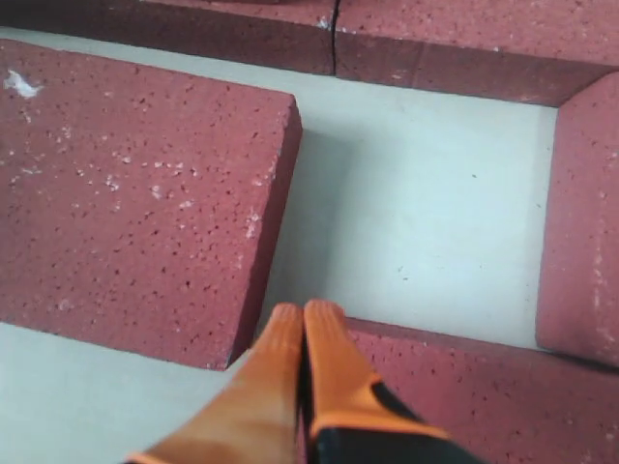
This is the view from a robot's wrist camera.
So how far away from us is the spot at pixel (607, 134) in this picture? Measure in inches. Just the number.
7.4
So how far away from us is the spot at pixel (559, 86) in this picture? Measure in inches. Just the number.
8.4
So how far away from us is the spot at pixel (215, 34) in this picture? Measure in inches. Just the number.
8.8
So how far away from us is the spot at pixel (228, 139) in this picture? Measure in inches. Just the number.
7.8
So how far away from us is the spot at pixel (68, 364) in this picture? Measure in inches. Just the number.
9.4
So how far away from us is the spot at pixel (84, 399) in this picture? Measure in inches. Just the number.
9.3
